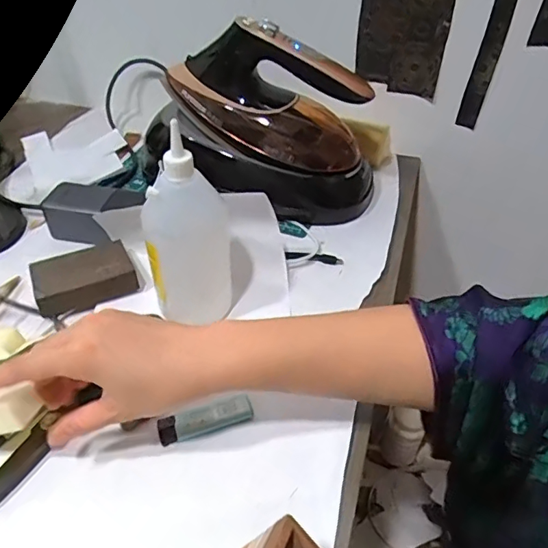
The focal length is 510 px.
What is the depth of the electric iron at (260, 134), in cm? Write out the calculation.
Edges: (144, 171), (372, 171)
True size across the line of sight ~ 28.9 cm
Size in the image = 372 - 144 = 228 px
Distance from the camera = focal length * true size / size in the image = 510 * 28.9 / 228 = 64.6 cm
